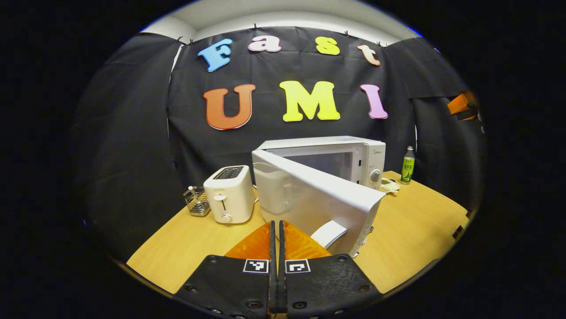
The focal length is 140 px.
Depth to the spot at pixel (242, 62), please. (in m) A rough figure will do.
approx. 0.64 metres
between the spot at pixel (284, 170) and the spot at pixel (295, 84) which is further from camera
the spot at pixel (295, 84)
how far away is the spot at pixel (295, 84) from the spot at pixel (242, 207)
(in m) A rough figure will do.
approx. 0.76 metres
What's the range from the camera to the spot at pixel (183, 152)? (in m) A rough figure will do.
approx. 0.68 metres
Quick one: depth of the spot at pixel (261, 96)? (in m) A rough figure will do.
approx. 0.70 metres
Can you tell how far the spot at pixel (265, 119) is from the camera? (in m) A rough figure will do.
approx. 0.73 metres
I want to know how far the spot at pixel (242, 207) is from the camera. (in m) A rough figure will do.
approx. 0.38 metres
